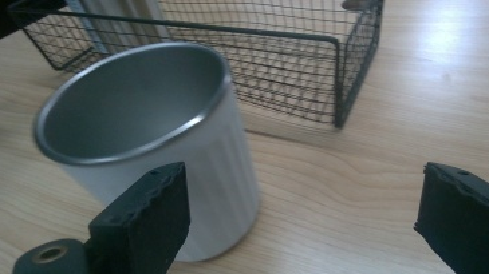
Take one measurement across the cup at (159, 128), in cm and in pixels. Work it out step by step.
Actual span ~ 12.2 cm
Endpoints: (88, 68), (258, 210)
Apparent span = sqrt((258 - 88)**2 + (210 - 68)**2) = 222 px
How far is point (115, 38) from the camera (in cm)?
30.7
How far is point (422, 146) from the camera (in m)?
0.221
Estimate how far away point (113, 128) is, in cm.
16.8
